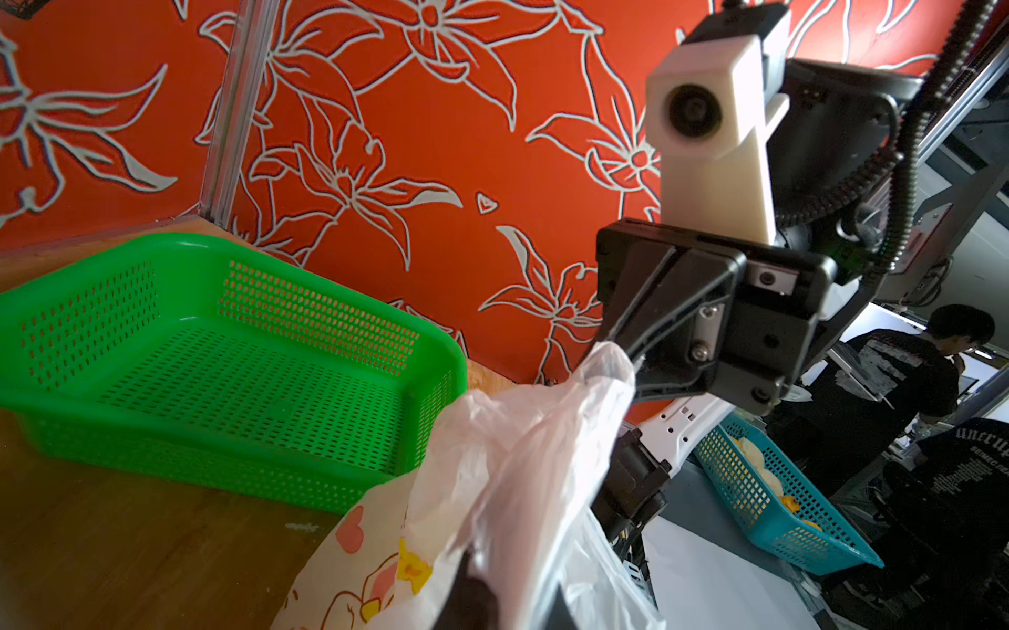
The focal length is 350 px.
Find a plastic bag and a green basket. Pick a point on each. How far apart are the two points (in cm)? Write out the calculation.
Plastic bag: at (537, 486), depth ≈ 7.4 cm
Green basket: at (194, 364), depth ≈ 38.8 cm
Difference in the image plane ≈ 35.5 cm
Depth difference = 38.8 - 7.4 = 31.4 cm
Total distance = √(difference in the image plane² + depth difference²) = √(35.5² + 31.4²) = 47.4 cm
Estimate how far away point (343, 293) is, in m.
0.47
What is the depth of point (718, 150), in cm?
12.9
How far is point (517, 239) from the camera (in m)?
0.68
